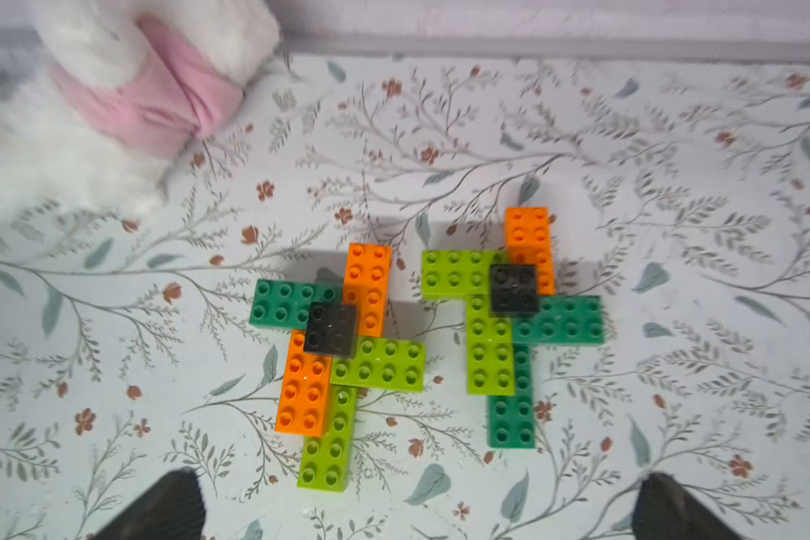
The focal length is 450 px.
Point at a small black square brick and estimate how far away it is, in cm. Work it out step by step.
Pixel: (332, 317)
Endpoints: (306, 326), (355, 331)
Apparent size = sqrt((355 - 306)**2 + (331 - 326)**2) = 49 px
Real size ~ 3.5 cm
Depth = focal length * real size / apparent size = 450 * 3.5 / 49 = 32.1 cm
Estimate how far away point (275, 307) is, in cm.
34.2
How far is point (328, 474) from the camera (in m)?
0.321
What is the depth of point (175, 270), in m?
0.397
